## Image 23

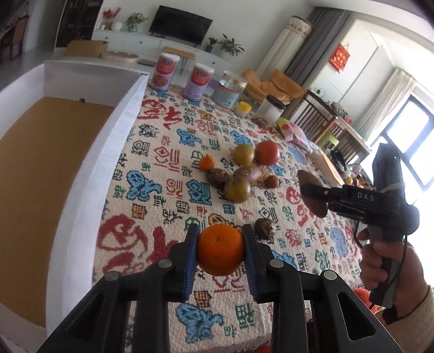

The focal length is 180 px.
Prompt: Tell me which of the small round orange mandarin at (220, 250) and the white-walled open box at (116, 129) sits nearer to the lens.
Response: The small round orange mandarin

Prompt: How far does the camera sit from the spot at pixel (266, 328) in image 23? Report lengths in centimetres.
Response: About 18.5 centimetres

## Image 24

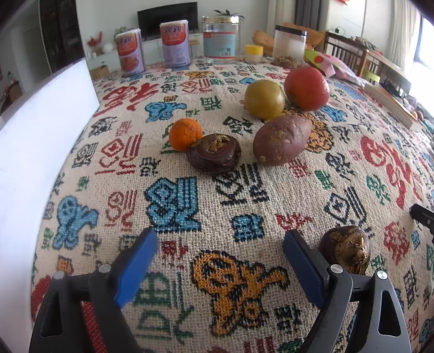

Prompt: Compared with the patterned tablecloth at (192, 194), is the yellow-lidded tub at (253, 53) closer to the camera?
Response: No

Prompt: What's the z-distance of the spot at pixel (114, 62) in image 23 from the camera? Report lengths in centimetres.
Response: About 177.8 centimetres

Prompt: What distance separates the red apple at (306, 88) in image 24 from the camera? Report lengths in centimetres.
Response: About 19.0 centimetres

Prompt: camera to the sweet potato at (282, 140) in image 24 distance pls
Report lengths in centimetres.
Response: About 13.1 centimetres

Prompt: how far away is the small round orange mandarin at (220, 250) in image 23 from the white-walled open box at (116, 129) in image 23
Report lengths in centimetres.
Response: About 19.9 centimetres

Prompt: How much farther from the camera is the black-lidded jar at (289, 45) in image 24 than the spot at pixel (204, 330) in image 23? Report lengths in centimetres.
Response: 17.8 centimetres

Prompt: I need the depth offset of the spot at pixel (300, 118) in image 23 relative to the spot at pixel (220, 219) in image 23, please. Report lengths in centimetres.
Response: About 197.8 centimetres

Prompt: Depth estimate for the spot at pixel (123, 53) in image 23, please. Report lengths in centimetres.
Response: About 193.7 centimetres

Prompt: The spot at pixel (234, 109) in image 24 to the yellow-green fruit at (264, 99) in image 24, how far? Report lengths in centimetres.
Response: About 4.8 centimetres

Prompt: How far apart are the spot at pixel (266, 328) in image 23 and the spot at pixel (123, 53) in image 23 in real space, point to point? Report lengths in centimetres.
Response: About 309.0 centimetres

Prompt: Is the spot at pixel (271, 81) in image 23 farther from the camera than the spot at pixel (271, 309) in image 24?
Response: Yes

